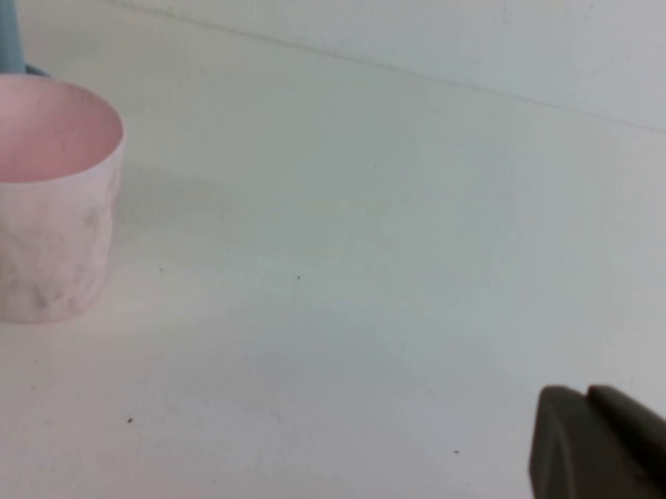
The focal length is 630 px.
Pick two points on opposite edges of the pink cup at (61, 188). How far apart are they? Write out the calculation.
Actual span ≈ 10.5 cm
Edges: (61, 81), (61, 319)
Span in pixels = 319 - 81 = 238 px
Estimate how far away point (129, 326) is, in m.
0.298
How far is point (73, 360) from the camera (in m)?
0.278
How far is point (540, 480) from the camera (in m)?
0.114
